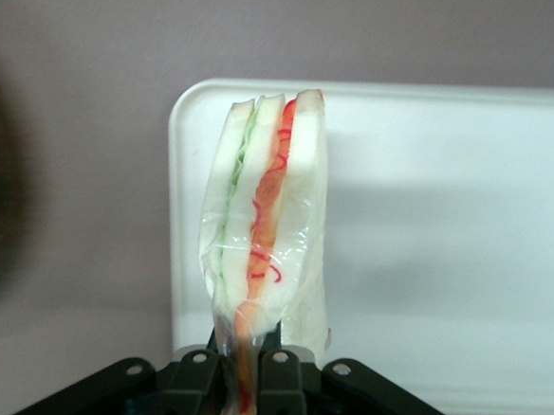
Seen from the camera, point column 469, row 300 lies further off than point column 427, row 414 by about 210 mm.
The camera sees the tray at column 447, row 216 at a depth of 286 mm.
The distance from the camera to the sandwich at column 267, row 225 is 134 mm.
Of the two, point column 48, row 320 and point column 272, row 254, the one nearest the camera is point column 272, row 254.
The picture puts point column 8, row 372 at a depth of 327 mm.
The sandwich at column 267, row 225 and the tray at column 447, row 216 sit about 204 mm from each other.
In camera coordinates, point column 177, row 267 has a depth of 294 mm.
